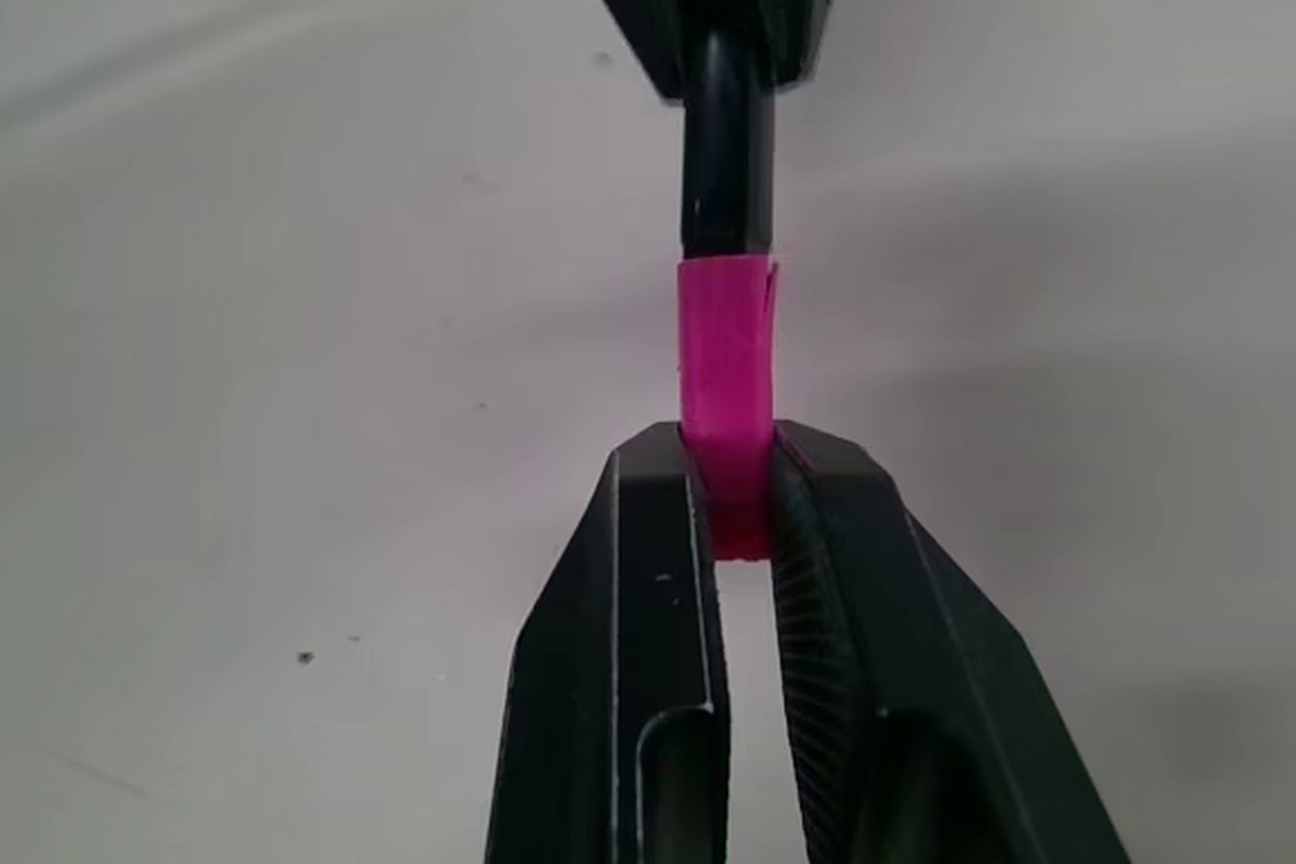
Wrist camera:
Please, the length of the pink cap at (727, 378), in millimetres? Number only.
32
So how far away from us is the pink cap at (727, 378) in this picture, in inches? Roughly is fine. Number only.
4
